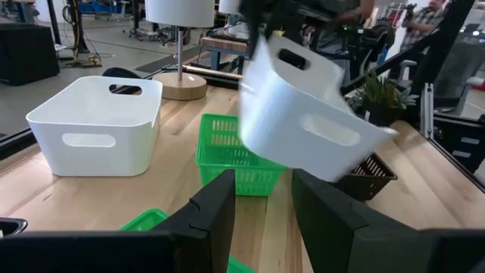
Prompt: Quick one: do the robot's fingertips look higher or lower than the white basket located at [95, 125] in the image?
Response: Lower.

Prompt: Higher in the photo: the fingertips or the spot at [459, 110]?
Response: The spot at [459, 110].

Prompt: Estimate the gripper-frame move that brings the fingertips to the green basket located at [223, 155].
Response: Left: 4.7 centimetres, down: 11.2 centimetres, forward: 28.3 centimetres.

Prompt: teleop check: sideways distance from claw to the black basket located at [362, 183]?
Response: Right: 14.8 centimetres.

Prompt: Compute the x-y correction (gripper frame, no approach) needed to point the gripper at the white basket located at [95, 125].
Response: Left: 18.6 centimetres, down: 2.8 centimetres.

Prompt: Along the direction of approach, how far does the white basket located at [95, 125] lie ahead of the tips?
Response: ~17.6 centimetres.

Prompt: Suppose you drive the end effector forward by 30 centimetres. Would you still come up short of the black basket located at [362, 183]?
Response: Nope.

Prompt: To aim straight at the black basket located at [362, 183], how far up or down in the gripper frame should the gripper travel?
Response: Down: 11.3 centimetres.

